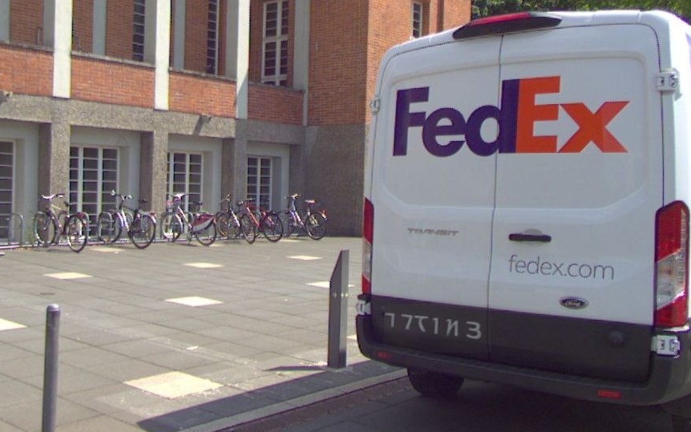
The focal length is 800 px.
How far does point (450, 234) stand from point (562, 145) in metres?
0.83

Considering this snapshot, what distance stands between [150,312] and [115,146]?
1070cm

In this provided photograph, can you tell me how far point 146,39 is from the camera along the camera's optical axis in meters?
18.9

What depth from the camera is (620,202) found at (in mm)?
4638

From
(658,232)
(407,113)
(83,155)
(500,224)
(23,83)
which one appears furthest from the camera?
(83,155)

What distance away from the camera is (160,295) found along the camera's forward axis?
10.2 meters

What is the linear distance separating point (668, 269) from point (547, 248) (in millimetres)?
600

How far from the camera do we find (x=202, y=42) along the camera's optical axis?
2349 centimetres

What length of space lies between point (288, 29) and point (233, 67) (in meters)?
3.47

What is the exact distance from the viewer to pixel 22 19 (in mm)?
18389

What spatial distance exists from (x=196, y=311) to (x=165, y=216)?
9402 millimetres

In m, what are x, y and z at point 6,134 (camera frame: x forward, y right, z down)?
(16.04, -7.20, -1.67)

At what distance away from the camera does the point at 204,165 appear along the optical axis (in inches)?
844

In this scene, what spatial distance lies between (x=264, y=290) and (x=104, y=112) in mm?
8388

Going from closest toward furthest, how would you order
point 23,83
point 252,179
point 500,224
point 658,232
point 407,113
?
point 658,232 → point 500,224 → point 407,113 → point 23,83 → point 252,179

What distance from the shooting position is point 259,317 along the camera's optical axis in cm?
904

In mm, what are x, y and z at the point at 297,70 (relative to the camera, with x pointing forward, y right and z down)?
(23754, -1436, -4162)

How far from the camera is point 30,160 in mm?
16533

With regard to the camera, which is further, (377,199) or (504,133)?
(377,199)

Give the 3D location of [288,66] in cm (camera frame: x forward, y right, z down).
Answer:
(2413, -175, -438)

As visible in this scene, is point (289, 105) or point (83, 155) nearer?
point (83, 155)

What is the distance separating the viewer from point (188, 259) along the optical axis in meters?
14.7

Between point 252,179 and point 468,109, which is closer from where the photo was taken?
point 468,109
